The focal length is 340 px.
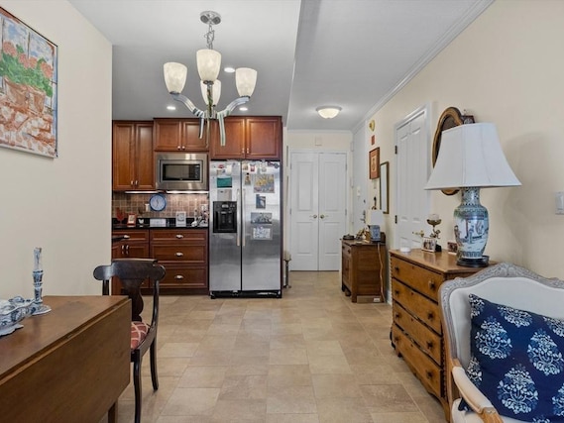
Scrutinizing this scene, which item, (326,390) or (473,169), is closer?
(473,169)

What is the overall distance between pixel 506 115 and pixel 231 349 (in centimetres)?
264

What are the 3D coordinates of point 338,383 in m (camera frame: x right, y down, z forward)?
(0.38, 1.15, 2.28)

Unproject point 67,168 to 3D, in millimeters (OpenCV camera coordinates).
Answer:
(-1301, -260, 2130)

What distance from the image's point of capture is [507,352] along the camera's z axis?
1.26 metres

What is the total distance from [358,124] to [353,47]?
2.78 m

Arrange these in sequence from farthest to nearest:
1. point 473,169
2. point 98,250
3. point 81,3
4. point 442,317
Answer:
point 98,250 > point 81,3 > point 473,169 > point 442,317

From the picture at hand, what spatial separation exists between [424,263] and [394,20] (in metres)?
1.83

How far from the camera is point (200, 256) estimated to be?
4598mm

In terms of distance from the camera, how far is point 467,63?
8.36 feet

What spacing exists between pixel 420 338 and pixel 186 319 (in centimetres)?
242

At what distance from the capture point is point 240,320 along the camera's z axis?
3603 millimetres

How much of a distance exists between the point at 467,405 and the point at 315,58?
3016mm

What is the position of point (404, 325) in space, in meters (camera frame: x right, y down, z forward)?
(0.90, 0.83, 2.47)

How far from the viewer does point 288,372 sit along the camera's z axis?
244cm

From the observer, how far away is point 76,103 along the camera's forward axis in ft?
7.24

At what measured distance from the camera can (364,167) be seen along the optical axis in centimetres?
542

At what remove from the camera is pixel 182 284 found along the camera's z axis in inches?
181

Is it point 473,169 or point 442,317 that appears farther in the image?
point 473,169

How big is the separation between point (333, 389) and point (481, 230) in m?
1.35

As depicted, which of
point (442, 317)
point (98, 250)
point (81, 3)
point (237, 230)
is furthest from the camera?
point (237, 230)

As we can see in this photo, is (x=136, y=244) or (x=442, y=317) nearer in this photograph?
(x=442, y=317)

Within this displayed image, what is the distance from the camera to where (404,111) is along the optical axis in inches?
148
